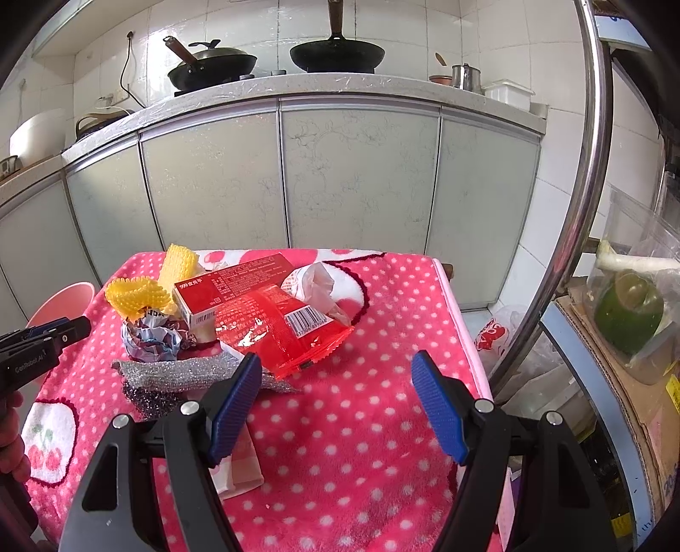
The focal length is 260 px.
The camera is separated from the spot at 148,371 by 10.7 cm.
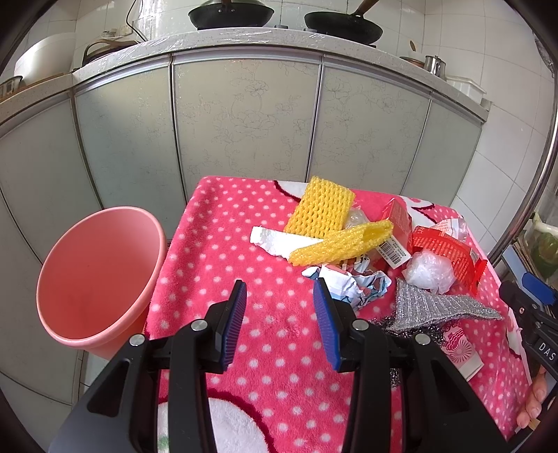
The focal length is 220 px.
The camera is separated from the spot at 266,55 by 40.5 cm.
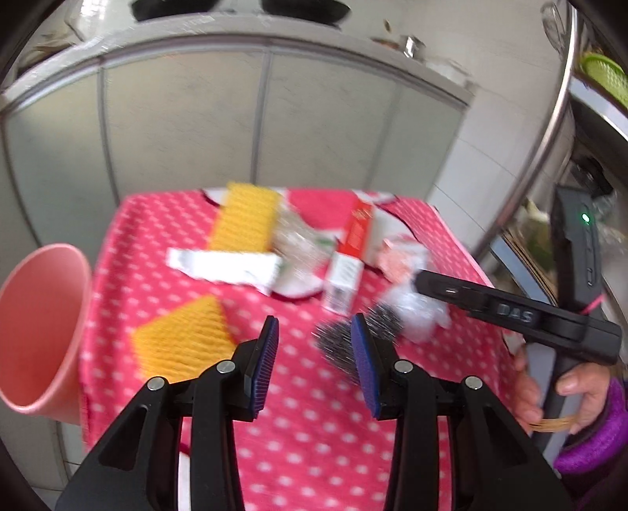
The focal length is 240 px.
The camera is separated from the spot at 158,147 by 44.4 cm.
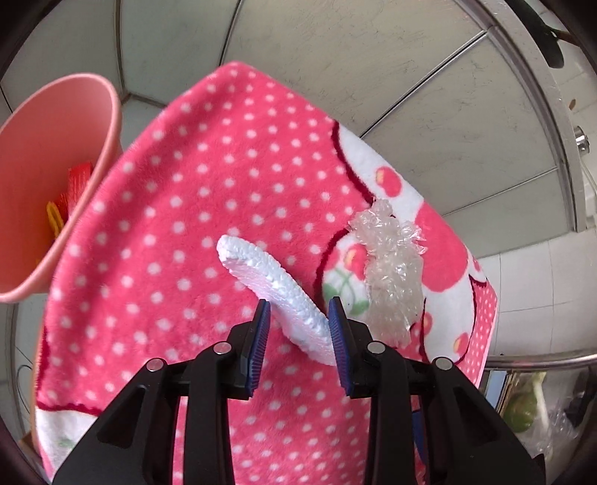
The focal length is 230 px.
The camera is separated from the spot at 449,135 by 40.2 cm.
